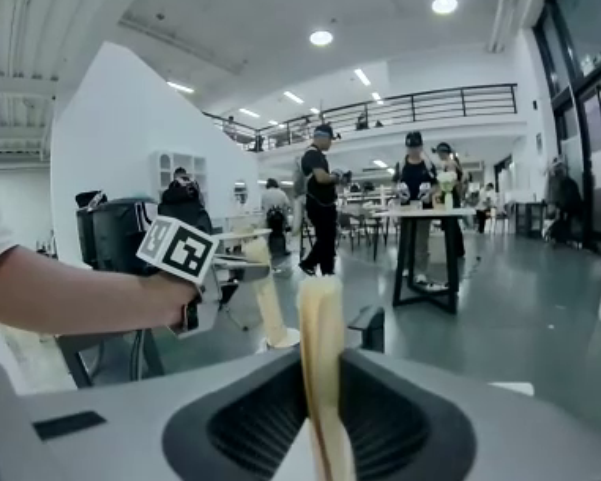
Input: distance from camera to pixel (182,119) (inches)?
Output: Somewhere near 150.0 in.
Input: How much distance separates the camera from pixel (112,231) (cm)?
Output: The camera is 206.5 cm from pixel (112,231).
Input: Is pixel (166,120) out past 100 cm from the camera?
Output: Yes
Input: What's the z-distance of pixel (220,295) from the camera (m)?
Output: Approximately 0.340 m.
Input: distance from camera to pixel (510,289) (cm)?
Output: Depth: 165.2 cm.
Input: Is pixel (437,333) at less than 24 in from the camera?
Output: No
